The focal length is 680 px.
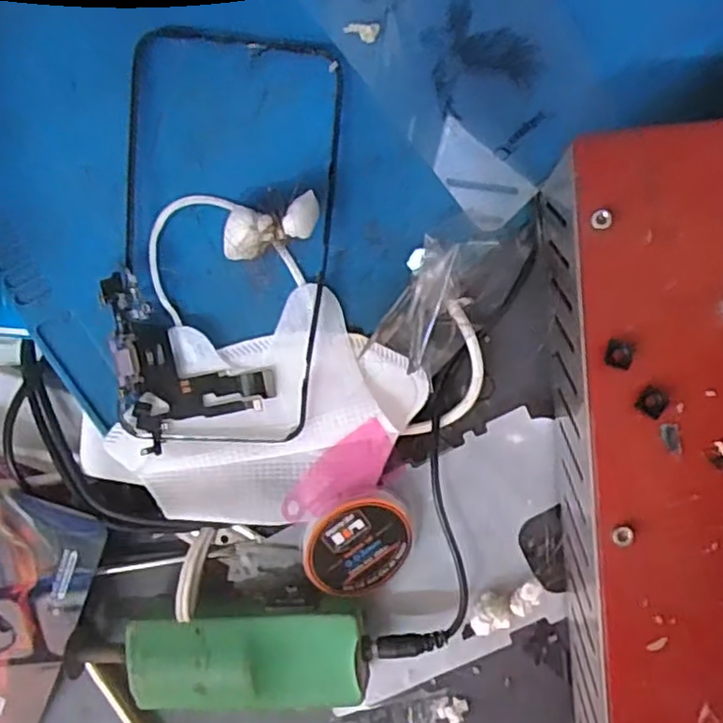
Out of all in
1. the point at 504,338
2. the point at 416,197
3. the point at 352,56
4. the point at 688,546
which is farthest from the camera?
the point at 504,338

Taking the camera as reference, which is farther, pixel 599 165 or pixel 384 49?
pixel 384 49

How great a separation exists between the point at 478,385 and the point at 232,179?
13.2cm

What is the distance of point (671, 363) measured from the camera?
21.8 centimetres

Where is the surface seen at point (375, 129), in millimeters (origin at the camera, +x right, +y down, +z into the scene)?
(5, -87, 257)

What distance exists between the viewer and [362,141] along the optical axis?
0.257 m

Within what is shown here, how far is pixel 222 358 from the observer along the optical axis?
0.879ft

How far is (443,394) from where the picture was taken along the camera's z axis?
0.989 ft

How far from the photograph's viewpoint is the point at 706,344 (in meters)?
0.218

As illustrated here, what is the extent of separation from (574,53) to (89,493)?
257 millimetres

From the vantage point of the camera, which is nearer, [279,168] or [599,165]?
[599,165]

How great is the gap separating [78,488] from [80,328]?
0.065 metres

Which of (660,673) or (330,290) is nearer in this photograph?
(660,673)

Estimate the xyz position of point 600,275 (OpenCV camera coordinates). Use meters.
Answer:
(0.077, -0.028, 0.219)

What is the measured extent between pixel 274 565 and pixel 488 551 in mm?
94

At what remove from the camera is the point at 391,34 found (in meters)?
0.246

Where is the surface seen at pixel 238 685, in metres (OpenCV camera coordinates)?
(-0.050, 0.132, 0.280)

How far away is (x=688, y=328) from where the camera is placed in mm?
218

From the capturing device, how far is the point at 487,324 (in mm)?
300

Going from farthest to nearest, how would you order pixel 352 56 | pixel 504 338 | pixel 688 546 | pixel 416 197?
pixel 504 338, pixel 416 197, pixel 352 56, pixel 688 546

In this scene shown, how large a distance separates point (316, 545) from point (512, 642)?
9.8 cm

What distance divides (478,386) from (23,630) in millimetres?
231

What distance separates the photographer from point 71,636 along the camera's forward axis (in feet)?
0.977
